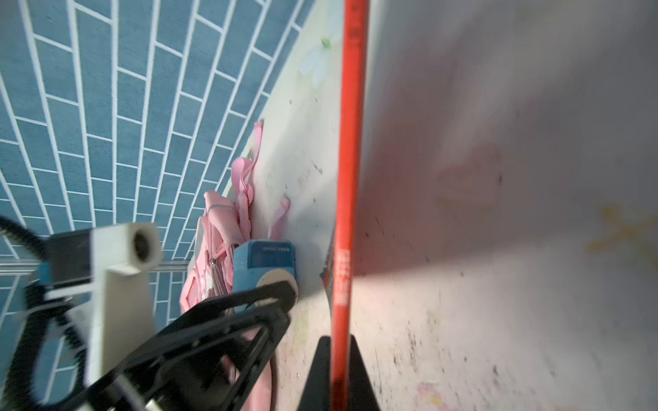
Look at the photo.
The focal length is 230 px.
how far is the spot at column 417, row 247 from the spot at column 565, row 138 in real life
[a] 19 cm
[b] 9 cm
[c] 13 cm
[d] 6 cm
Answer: b
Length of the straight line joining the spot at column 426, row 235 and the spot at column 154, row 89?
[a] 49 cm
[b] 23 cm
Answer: a
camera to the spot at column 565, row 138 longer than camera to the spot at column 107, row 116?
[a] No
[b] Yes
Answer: a
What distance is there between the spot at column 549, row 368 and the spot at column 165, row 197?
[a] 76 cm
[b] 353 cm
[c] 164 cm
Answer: a
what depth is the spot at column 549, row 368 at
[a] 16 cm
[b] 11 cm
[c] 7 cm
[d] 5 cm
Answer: b
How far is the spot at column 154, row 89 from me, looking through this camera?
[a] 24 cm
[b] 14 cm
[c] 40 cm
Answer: c
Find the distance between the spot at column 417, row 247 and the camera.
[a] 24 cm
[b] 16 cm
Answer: b
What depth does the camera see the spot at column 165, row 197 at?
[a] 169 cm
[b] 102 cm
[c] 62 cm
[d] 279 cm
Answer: c
